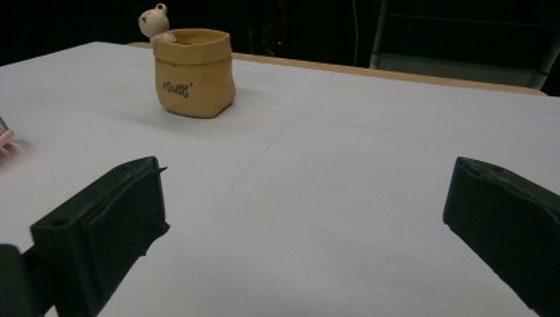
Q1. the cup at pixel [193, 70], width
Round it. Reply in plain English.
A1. roughly 8 cm

